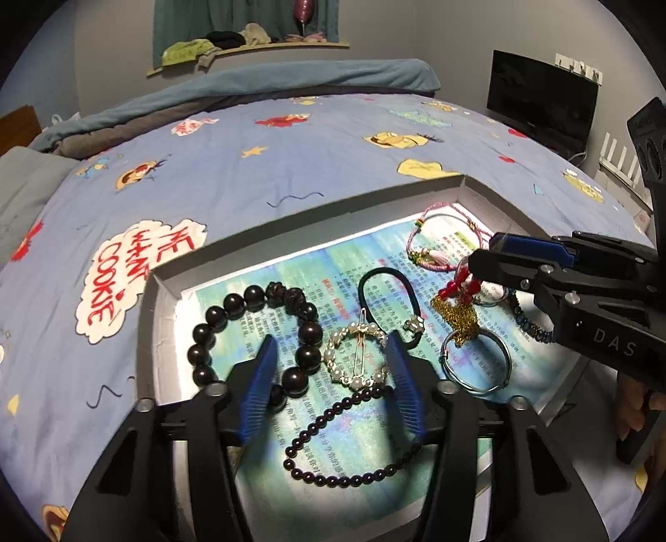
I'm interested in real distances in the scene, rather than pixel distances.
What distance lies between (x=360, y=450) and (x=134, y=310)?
0.18 metres

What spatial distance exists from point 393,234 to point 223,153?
1.111 feet

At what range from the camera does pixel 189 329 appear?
149 millimetres

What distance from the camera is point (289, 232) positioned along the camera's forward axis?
0.599ft

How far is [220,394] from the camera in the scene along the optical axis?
0.233 feet

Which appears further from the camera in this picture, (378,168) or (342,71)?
(342,71)

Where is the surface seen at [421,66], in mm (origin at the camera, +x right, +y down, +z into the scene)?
(391, -928, 808)

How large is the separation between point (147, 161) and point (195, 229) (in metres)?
0.36

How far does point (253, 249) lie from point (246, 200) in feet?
0.35

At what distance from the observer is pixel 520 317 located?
14.6cm

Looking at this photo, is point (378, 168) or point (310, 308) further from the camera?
point (378, 168)

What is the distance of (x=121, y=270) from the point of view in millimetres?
182

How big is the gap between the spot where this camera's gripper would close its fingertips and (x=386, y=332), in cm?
3.7

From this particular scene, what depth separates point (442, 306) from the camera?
16.0 centimetres

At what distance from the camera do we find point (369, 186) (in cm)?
26.6

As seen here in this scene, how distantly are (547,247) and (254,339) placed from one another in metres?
0.19

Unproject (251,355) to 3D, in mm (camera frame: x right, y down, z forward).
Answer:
(-48, 47, 140)

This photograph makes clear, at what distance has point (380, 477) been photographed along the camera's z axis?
0.09 metres

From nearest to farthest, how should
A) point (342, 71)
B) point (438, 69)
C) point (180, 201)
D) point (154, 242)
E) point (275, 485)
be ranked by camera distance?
point (275, 485)
point (154, 242)
point (180, 201)
point (342, 71)
point (438, 69)

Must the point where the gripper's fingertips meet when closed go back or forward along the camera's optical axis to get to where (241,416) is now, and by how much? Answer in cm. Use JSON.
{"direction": "back", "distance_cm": 6.4}

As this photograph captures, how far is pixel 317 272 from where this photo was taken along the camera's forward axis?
18.3cm

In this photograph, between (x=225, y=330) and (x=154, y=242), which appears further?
(x=154, y=242)

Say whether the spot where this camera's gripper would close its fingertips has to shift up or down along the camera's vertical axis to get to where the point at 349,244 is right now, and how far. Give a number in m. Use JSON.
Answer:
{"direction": "up", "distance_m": 0.058}

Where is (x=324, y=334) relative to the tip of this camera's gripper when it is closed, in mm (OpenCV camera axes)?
(-5, 1, 19)

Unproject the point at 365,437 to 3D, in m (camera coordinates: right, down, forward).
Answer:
(0.016, 0.080, 0.108)

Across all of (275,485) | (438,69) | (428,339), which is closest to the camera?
(275,485)

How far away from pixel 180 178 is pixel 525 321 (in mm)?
446
